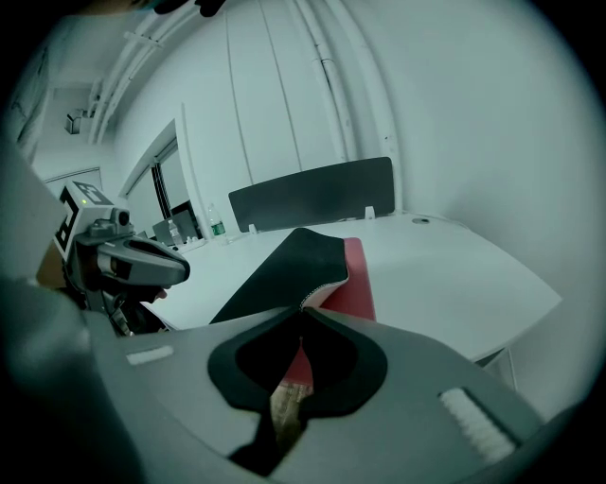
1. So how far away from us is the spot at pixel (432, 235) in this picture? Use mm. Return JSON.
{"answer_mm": 338}
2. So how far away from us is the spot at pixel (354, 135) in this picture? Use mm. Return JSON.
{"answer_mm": 560}
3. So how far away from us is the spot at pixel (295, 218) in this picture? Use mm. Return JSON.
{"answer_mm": 677}
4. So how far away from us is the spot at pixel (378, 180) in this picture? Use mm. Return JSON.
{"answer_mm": 518}
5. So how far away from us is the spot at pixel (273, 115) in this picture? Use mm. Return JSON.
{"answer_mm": 606}
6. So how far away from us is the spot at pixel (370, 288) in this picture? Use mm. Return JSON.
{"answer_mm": 233}
